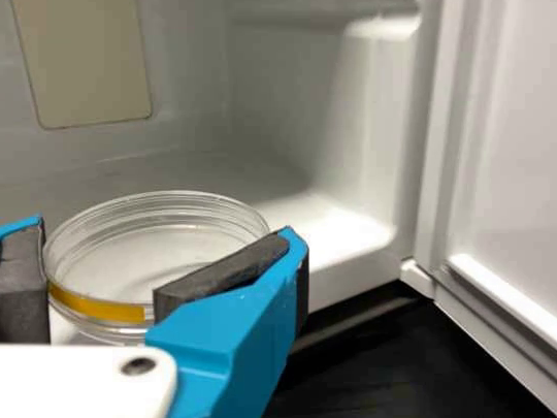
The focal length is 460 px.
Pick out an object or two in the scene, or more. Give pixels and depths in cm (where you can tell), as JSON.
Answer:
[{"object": "white chamber floor", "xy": [335, 225], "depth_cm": 34.1}, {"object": "open door", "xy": [542, 159], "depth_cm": 19.7}, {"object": "petri dish", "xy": [155, 235]}, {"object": "yellow band", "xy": [93, 308]}]

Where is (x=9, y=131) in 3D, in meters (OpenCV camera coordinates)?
(-0.244, -0.071, 0.429)

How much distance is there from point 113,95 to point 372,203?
0.286 meters

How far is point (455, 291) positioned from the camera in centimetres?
27.6

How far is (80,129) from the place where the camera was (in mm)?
458

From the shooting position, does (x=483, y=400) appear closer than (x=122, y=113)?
Yes

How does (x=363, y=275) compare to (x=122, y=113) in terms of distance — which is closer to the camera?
(x=363, y=275)

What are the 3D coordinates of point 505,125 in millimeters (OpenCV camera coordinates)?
(107, -39, 215)

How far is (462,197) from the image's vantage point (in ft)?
0.830

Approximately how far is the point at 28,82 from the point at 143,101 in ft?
0.337

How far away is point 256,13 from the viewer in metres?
0.423

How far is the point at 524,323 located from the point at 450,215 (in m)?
0.071

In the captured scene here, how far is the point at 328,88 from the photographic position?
0.345 m

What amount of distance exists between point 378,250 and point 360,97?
0.104 m

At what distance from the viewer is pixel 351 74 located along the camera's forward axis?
1.034 feet

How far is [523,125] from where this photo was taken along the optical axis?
0.204 meters

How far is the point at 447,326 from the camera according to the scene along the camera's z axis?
341 mm

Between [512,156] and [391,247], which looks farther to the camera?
[391,247]
